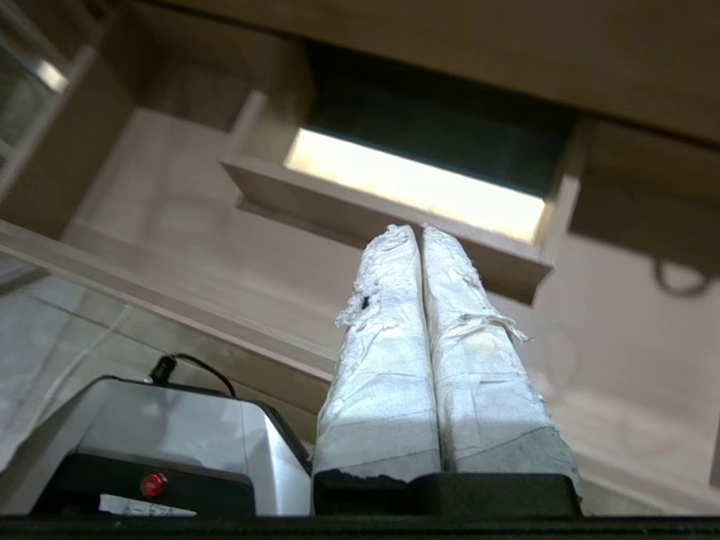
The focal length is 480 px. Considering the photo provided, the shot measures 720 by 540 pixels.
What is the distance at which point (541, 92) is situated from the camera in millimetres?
532

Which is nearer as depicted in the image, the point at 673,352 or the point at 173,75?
the point at 673,352

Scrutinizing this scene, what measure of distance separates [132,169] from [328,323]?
0.399m

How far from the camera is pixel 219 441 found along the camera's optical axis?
630 millimetres

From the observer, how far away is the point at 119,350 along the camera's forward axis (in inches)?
37.07

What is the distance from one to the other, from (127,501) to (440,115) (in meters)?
0.702

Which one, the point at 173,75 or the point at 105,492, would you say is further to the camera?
the point at 173,75

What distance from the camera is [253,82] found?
0.789m

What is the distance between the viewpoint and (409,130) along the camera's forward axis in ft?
2.540

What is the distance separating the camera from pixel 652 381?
588 millimetres

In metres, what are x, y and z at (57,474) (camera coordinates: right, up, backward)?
(-0.374, -0.253, -0.612)

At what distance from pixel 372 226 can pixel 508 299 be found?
0.206 metres

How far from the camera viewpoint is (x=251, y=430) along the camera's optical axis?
0.632 m

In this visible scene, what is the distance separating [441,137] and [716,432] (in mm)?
539

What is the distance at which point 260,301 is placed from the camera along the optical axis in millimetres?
676

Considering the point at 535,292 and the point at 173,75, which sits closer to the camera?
the point at 535,292

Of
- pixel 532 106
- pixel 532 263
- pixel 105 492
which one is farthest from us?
pixel 532 106

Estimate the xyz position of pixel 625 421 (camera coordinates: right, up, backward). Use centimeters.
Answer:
(32.2, -18.3, -57.7)

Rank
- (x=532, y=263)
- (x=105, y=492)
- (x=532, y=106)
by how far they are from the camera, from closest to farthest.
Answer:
(x=532, y=263), (x=105, y=492), (x=532, y=106)

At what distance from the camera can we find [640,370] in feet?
1.948

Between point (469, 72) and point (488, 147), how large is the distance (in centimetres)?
22.4

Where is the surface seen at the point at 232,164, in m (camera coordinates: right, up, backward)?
(-0.157, 0.131, -0.610)
